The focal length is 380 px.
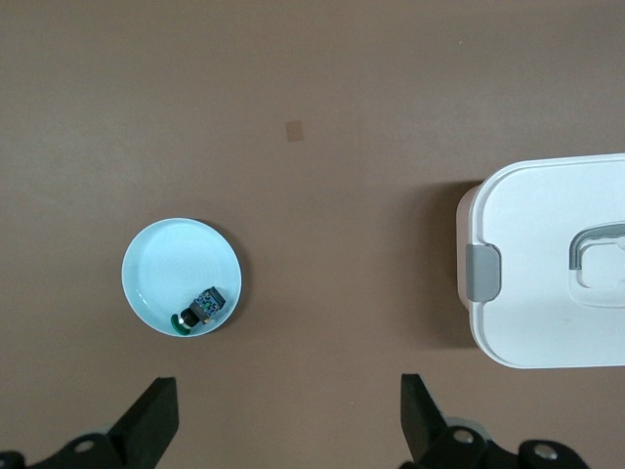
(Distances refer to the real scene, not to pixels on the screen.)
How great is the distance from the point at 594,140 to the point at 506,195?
0.821 feet

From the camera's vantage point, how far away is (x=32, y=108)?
22.32 inches

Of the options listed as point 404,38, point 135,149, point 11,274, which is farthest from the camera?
point 11,274

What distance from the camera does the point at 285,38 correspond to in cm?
53.5

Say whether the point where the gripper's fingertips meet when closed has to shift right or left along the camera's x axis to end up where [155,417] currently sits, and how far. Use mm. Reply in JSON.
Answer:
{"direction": "left", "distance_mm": 45}

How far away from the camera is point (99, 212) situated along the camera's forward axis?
0.583m

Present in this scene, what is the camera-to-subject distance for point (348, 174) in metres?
0.557

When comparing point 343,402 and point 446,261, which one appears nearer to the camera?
point 446,261

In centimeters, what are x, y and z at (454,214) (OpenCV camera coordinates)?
(20.5, -3.6, 55.7)

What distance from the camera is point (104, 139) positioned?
0.567 metres

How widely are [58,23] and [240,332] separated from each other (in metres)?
0.531

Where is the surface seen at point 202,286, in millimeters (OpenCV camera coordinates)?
(-176, 75, 588)

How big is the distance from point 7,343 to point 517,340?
0.764 metres

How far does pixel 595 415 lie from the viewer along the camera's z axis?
1.930ft

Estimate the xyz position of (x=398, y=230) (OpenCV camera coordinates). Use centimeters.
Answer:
(12.4, -1.3, 56.4)

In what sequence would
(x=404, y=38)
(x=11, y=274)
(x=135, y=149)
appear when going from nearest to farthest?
(x=404, y=38), (x=135, y=149), (x=11, y=274)

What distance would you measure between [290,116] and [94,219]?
0.343m

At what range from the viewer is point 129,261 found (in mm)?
579

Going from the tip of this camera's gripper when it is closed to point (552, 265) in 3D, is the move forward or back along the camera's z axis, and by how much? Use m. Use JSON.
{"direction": "forward", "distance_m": 0.248}

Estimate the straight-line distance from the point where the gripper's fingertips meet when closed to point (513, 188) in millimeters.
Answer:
345

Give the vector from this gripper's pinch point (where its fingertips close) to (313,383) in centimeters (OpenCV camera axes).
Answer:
(0.8, 16.9, 44.0)

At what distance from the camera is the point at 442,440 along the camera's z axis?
0.103m

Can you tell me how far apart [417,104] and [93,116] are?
1.576 feet

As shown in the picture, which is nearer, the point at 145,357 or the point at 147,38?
the point at 147,38

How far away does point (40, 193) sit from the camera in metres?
0.584

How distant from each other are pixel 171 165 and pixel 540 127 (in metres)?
0.541
